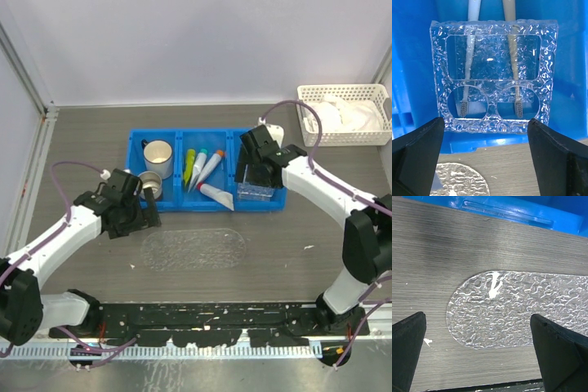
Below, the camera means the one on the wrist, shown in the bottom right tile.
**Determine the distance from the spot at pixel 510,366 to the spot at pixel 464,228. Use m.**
0.229 m

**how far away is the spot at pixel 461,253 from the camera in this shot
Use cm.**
The depth is 18.7 cm.

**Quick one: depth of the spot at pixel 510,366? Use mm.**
Somewhere near 296 mm.

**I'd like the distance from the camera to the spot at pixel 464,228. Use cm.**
The camera is 17.7 cm from the spot at pixel 464,228.

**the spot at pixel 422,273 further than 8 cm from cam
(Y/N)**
Y

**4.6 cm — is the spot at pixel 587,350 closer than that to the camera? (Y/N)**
N

